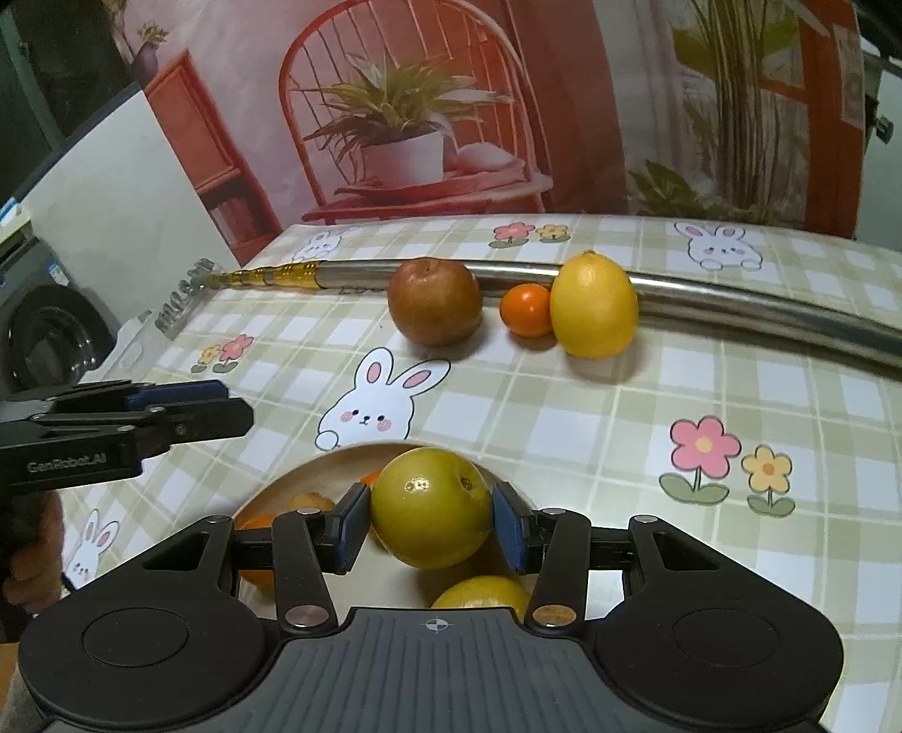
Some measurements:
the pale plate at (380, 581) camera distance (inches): 8
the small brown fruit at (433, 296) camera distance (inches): 11
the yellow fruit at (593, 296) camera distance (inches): 9
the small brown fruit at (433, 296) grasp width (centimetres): 7
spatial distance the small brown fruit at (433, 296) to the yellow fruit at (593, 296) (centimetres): 11
